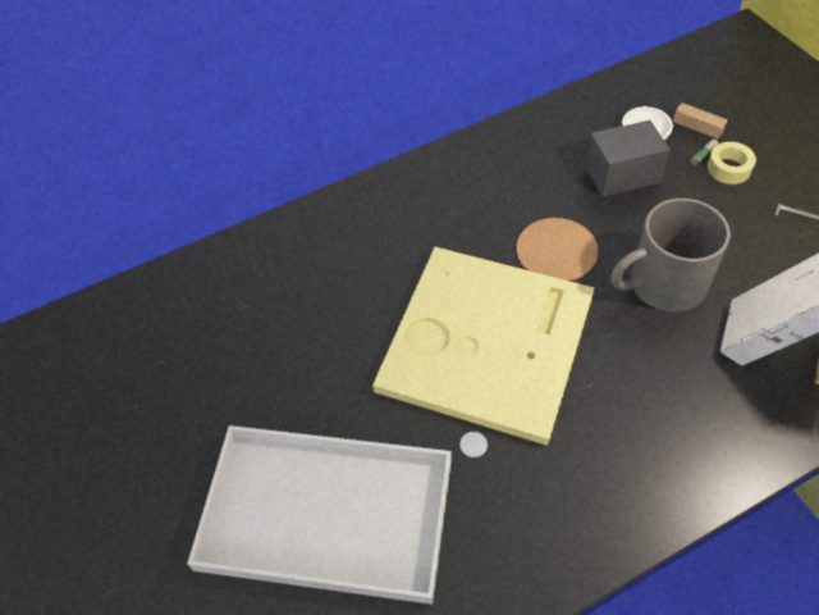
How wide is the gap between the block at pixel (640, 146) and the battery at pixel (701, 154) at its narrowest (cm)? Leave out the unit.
4.5
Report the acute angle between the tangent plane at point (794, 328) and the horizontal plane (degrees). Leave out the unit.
90
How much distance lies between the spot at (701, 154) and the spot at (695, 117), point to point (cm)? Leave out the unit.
5.5
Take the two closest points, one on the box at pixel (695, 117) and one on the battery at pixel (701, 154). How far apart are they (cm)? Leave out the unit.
1.2
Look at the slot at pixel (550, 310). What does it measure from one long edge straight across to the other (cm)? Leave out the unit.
1.4
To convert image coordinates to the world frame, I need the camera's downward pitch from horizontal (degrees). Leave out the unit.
55
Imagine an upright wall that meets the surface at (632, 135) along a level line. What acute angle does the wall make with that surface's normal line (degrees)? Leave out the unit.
0
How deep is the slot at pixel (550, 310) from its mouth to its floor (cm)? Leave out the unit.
0.8
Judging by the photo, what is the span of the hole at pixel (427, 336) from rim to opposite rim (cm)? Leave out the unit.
4.7
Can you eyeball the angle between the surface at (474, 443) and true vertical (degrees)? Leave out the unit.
90
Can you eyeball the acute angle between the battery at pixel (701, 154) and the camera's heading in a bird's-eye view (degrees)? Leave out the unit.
50
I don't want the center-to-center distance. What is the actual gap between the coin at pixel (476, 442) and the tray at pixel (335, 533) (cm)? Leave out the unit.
1.4
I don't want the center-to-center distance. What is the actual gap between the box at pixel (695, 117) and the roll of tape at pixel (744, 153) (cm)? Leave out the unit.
2.4
